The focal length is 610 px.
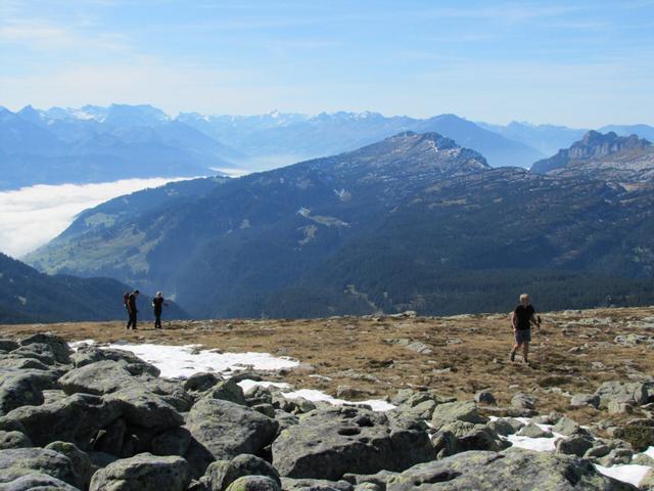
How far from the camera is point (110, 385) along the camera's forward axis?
658 inches

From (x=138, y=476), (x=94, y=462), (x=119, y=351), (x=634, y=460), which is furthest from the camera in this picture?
(x=119, y=351)

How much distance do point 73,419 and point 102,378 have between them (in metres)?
4.49

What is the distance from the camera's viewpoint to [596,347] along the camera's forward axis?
115ft

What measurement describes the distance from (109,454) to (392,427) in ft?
22.0

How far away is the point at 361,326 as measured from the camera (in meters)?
45.6

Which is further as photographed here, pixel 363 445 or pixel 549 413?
pixel 549 413

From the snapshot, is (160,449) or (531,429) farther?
(531,429)

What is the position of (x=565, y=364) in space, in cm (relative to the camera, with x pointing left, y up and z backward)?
(-1171, -584, -2988)

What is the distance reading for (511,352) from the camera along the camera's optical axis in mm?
31062

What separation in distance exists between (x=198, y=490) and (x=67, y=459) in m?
2.42

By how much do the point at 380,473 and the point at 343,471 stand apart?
85 cm

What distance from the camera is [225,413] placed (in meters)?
15.1

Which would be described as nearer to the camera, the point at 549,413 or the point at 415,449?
the point at 415,449

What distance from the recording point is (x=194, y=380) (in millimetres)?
21344

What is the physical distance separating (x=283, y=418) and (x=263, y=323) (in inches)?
1347

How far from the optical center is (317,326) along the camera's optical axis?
1831 inches

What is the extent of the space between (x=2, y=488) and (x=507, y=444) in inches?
513

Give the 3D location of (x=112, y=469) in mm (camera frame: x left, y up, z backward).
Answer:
(3820, -3984, -10859)

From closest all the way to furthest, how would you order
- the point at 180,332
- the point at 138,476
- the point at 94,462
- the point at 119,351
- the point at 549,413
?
the point at 138,476, the point at 94,462, the point at 549,413, the point at 119,351, the point at 180,332

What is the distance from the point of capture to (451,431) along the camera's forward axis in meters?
16.0

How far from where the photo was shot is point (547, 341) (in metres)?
37.6

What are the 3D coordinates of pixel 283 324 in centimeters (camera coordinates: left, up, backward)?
(353, -643, -4941)
